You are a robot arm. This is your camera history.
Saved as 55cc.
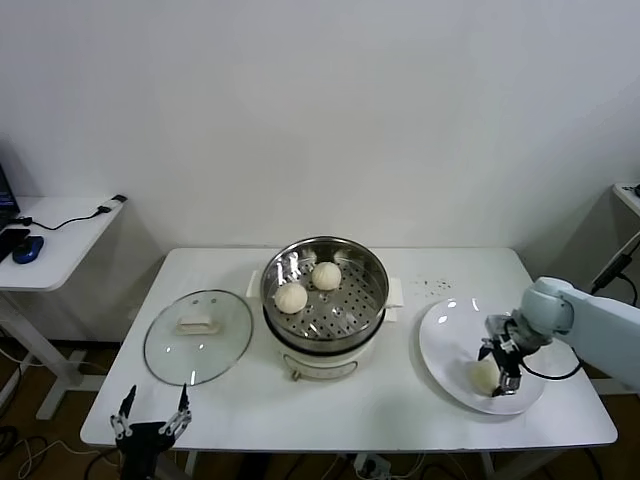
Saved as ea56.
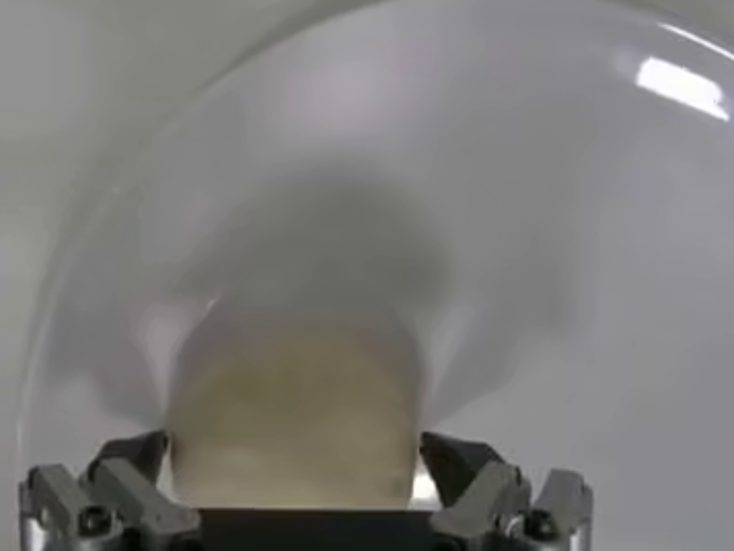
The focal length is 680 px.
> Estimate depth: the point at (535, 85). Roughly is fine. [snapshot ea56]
roughly 24 cm
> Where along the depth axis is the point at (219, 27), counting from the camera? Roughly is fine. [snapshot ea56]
roughly 24 cm
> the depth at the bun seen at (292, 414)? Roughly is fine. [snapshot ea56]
roughly 23 cm
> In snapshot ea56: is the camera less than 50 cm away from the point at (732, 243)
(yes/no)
yes
